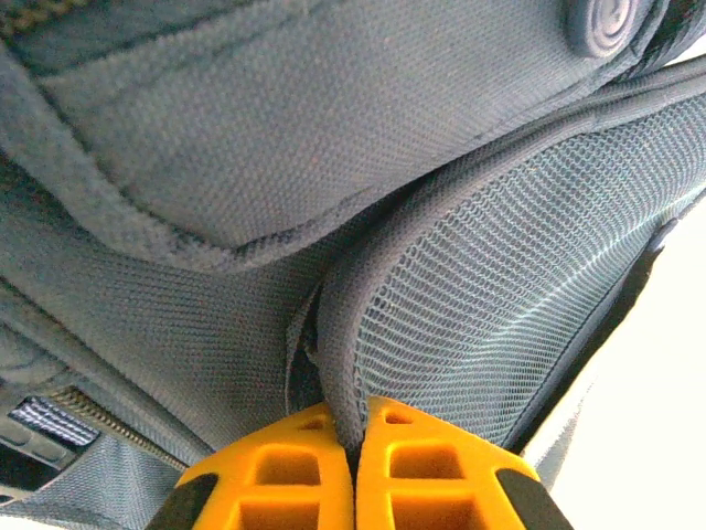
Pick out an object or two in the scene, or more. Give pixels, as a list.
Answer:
- grey mesh panel [474,320]

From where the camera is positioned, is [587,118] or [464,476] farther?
[587,118]

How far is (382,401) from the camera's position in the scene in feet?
0.289

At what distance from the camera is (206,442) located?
0.291 feet

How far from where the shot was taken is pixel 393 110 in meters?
0.064

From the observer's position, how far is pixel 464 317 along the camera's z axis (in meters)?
0.098

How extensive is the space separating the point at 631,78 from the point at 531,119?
38mm

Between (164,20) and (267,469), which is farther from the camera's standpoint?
(267,469)

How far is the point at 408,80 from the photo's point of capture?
2.47 inches

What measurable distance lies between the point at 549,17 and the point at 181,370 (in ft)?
0.294

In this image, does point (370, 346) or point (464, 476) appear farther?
point (370, 346)

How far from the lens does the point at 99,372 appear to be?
0.069 m

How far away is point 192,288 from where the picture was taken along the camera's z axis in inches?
2.84

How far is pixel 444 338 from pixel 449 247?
0.024 metres

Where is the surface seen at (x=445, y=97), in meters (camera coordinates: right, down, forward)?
(0.015, -0.026, 0.068)

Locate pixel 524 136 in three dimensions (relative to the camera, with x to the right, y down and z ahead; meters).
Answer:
(0.036, -0.025, 0.086)

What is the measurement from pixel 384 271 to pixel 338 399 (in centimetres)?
2.4

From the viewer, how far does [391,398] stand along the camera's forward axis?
0.095m
